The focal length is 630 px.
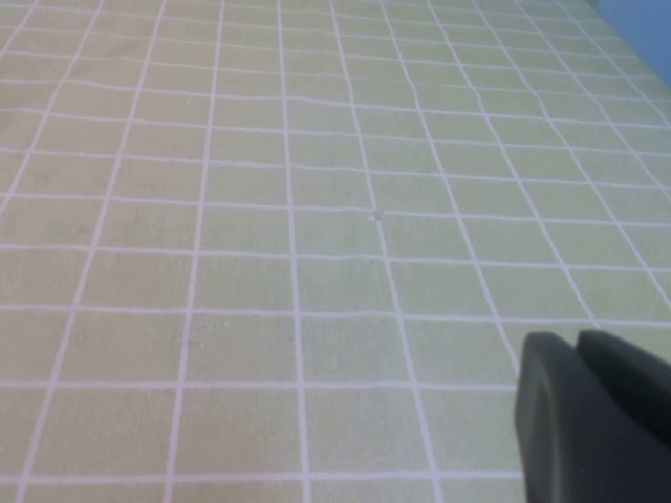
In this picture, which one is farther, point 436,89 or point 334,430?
point 436,89

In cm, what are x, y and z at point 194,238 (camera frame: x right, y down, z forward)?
(-7.4, -1.4, 33.9)

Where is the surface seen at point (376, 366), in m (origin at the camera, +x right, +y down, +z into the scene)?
(0.020, 0.046, 0.291)

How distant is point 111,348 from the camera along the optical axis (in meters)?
0.280

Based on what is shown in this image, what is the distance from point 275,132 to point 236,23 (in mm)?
157

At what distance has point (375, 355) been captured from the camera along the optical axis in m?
0.296

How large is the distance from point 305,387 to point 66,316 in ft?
0.371

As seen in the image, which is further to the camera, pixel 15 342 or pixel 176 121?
pixel 176 121

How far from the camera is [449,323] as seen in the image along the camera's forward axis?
31.7cm

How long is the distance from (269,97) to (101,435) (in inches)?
10.85

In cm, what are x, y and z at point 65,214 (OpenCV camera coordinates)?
(-14.2, -2.7, 34.0)

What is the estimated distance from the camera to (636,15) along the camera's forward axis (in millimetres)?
593

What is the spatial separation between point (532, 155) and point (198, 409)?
29.1cm

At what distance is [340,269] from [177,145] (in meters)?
0.141

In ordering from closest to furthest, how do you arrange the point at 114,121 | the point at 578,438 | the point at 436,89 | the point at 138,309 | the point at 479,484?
1. the point at 578,438
2. the point at 479,484
3. the point at 138,309
4. the point at 114,121
5. the point at 436,89

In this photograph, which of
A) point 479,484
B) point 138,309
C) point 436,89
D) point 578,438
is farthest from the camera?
point 436,89

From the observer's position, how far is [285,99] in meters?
0.451

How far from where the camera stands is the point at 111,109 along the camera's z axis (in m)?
0.416

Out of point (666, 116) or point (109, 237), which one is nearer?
point (109, 237)

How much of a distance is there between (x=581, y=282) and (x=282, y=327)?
0.170 m

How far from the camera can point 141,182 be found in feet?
1.204

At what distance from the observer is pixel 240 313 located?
0.304 m

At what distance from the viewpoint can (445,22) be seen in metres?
0.573
